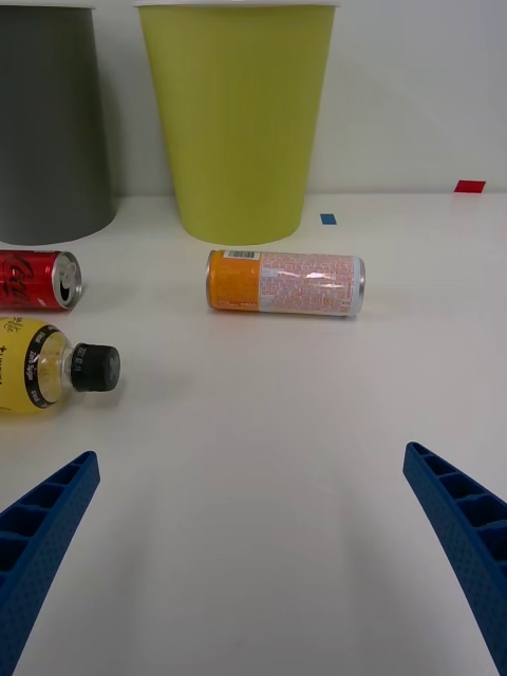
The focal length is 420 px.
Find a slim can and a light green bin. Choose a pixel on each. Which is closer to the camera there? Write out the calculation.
Slim can: at (286, 283), depth ≈ 34.7 cm
Light green bin: at (238, 117), depth ≈ 39.9 cm
Compare the depths: 34.7 < 39.9
Closer to the camera: slim can
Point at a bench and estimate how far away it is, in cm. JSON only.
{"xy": [318, 444], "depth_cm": 26.4}
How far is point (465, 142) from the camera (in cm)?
59.8
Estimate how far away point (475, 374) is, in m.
0.314
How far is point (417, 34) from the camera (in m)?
0.516
